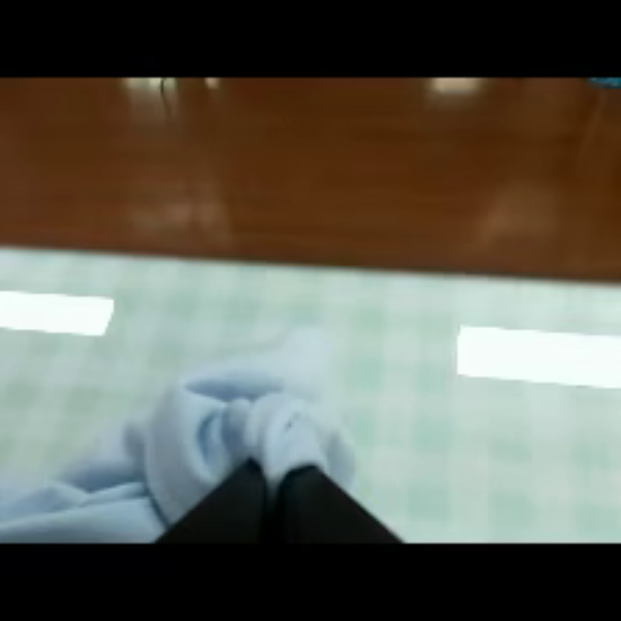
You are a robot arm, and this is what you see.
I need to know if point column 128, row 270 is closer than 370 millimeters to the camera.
nope
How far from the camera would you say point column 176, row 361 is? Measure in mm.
757
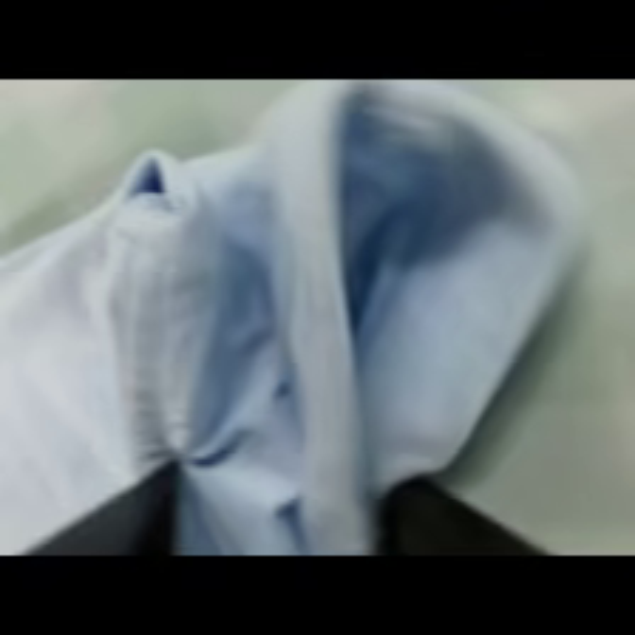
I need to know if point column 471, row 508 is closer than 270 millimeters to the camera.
yep
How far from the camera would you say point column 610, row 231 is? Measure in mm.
126
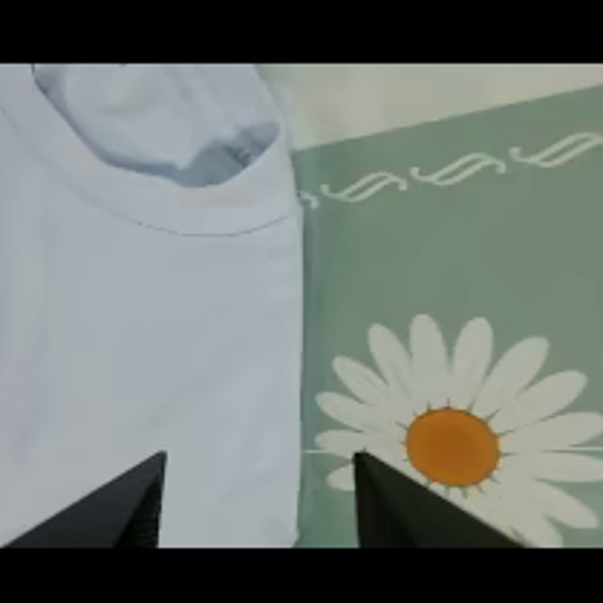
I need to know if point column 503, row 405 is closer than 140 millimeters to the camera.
nope
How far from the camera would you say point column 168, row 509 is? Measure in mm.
338
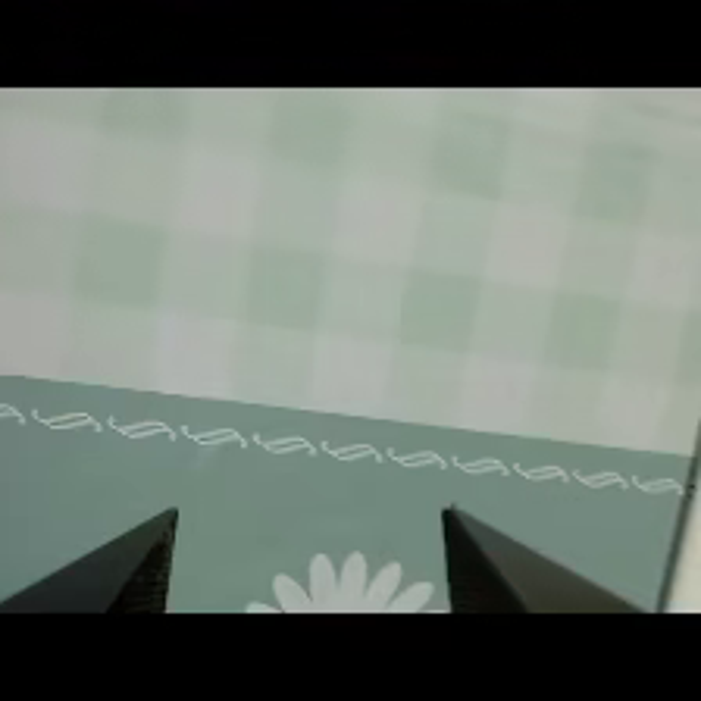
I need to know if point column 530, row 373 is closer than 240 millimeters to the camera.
nope
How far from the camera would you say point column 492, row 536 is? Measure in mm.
173
